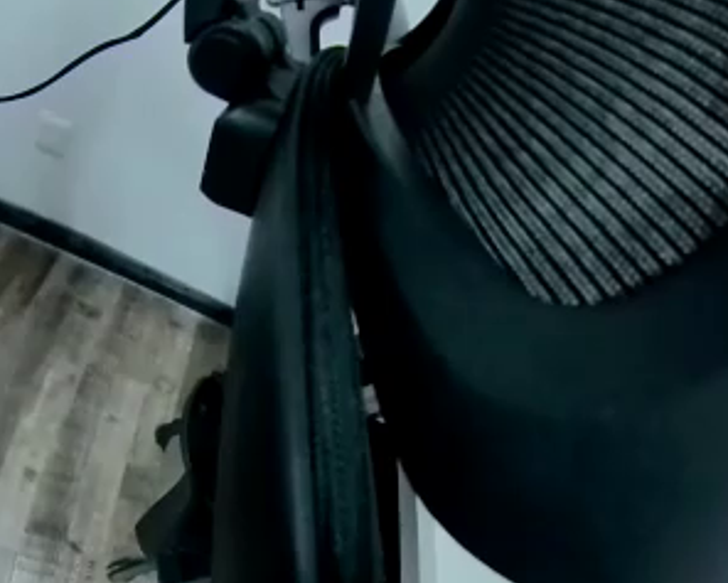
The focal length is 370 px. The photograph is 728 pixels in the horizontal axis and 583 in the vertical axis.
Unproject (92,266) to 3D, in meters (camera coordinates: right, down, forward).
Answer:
(-0.899, -0.129, 1.072)

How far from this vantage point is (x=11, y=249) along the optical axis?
34.79 inches

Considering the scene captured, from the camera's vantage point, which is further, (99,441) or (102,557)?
(99,441)

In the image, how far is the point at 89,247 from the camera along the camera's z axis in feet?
3.43

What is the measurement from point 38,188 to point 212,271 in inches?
24.10

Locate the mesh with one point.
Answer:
(662,35)

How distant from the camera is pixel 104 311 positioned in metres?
1.02

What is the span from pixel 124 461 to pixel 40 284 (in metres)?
0.62

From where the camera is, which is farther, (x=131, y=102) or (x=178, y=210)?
(x=178, y=210)

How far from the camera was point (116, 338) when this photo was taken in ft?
3.29

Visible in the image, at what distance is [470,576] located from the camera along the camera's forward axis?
17.25 inches

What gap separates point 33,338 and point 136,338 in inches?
12.73

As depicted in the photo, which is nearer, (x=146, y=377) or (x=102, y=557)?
(x=102, y=557)

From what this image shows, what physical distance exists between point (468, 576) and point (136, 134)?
3.833 ft

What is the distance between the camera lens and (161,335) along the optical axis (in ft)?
3.71

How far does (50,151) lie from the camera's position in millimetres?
812

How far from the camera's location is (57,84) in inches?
27.73

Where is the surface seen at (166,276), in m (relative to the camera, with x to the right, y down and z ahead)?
(-0.671, -0.076, 1.181)
